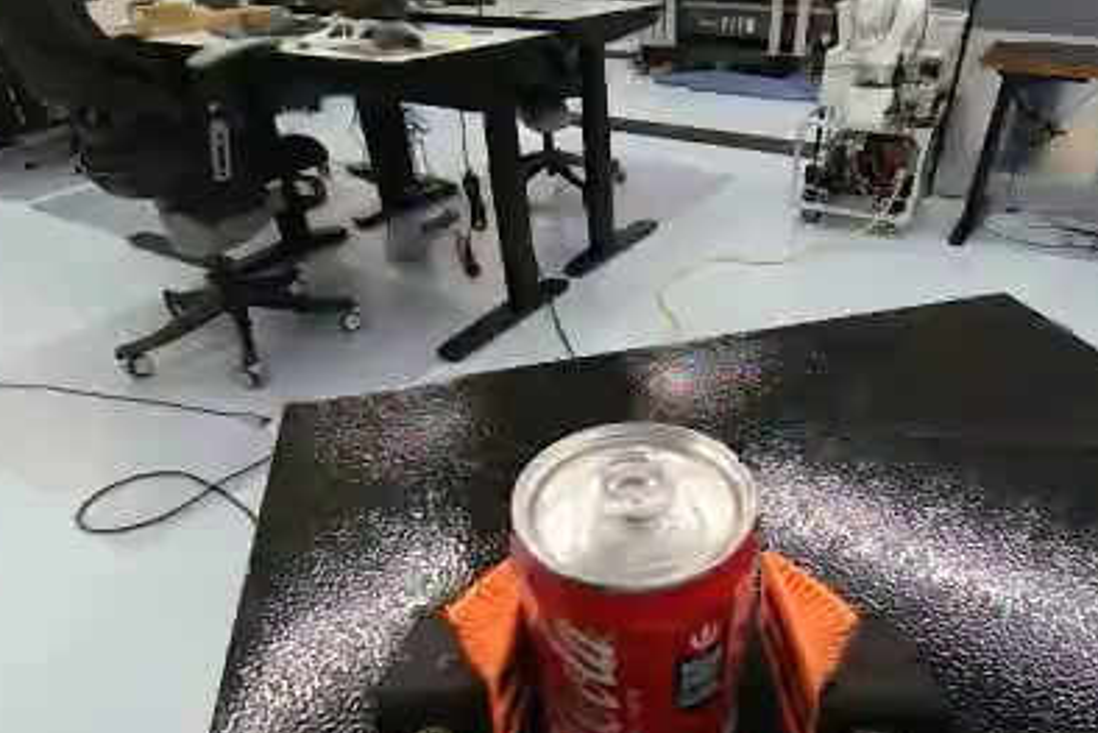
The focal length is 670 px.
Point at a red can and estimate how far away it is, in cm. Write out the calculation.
Pixel: (631, 511)
Opposite edges: (530, 621), (751, 621)
Size in pixels = 751 - 530 = 221 px
Physical size ≈ 5.0 cm
Depth = focal length × physical size / size in pixels = 670 × 5.0 / 221 = 15.2 cm
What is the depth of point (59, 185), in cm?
325.0
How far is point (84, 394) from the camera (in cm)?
180.2
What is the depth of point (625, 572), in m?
0.137
